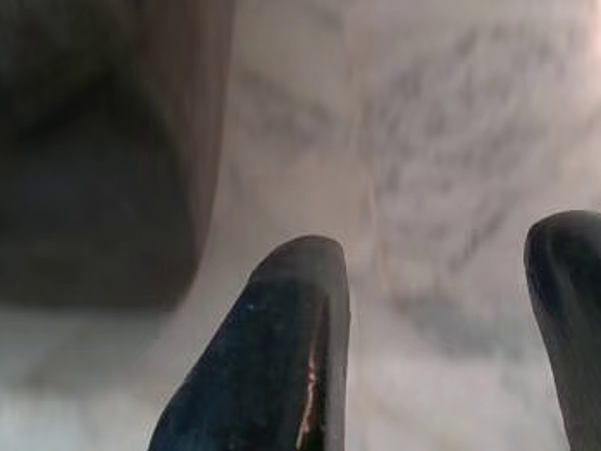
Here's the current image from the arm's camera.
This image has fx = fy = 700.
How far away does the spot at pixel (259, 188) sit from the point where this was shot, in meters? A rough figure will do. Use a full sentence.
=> The z-distance from the camera to the spot at pixel (259, 188) is 0.76 m.
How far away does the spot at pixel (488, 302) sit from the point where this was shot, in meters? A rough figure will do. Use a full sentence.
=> The z-distance from the camera to the spot at pixel (488, 302) is 0.71 m.
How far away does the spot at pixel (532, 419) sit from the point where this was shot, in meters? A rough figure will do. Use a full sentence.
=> The z-distance from the camera to the spot at pixel (532, 419) is 0.67 m.
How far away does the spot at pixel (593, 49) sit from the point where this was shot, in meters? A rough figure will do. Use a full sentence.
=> The z-distance from the camera to the spot at pixel (593, 49) is 0.82 m.
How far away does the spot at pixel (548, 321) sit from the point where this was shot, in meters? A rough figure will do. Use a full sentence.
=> The z-distance from the camera to the spot at pixel (548, 321) is 0.09 m.
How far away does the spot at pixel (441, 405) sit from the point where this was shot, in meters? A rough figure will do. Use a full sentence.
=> The z-distance from the camera to the spot at pixel (441, 405) is 0.67 m.
